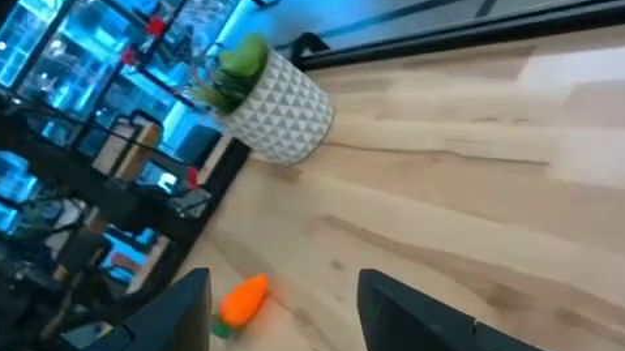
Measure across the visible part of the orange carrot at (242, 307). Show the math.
Actual size ≈ 4.3 cm
Edge pixels: (228, 293), (253, 318)
Size in pixels = √((253 − 228)² + (318 − 293)²) = 35 px
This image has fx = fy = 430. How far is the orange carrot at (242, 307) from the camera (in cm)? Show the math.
Depth = focal length × actual size ÷ size in pixels = 430 × 4.3 ÷ 35 = 52.8 cm
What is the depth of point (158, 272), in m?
0.79
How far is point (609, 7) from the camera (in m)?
0.34
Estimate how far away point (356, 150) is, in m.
0.53
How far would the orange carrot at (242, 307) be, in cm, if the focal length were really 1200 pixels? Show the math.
Depth = focal length × actual size ÷ size in pixels = 1200 × 4.3 ÷ 35 = 147.4 cm
